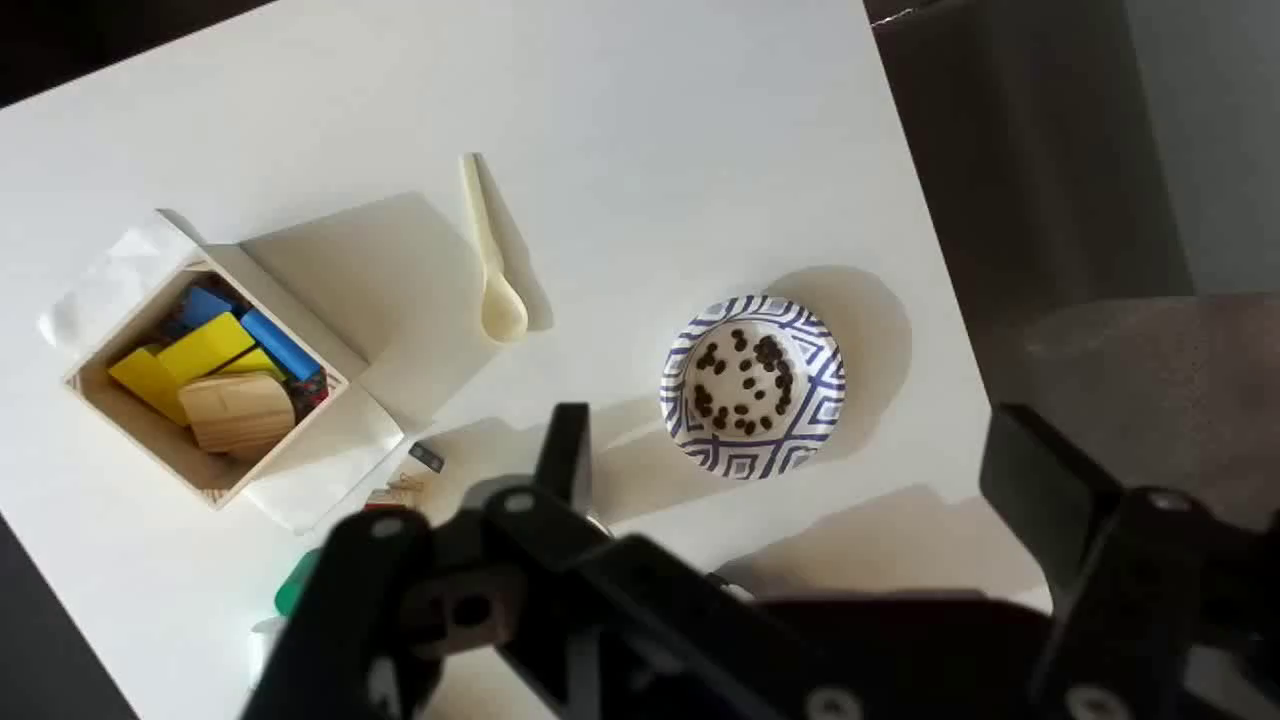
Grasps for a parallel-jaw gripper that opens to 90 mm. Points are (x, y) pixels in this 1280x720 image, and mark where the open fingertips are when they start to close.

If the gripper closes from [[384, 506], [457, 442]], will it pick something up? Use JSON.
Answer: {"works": true}

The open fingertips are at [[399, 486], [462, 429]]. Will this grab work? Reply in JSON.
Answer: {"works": false, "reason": "finger_hits_object"}

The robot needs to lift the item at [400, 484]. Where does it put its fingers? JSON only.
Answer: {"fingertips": [[389, 454], [438, 490]]}

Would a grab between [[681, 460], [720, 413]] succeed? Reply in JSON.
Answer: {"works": true}

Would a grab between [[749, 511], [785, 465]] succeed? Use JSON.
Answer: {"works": false, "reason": "finger_hits_object"}

